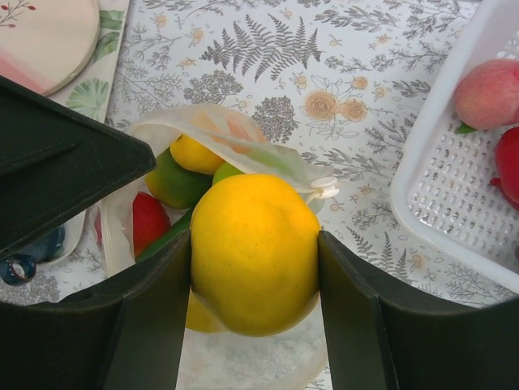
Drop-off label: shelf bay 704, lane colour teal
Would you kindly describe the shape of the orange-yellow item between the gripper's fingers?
It is roundish, like a slightly lumpy ball.

Quick one: the item at pixel 254,260 or the item at pixel 325,188, which is farther out from the camera? Reply in plain English.
Between the item at pixel 325,188 and the item at pixel 254,260, the greater distance from the camera belongs to the item at pixel 325,188.

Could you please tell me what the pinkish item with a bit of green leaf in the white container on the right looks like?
A peach

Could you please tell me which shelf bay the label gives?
Bay 704

I need the width of the item at pixel 254,260. (Unit: mm) Reply in plain English.
The item at pixel 254,260 measures 52 mm across.

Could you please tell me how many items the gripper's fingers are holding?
One item

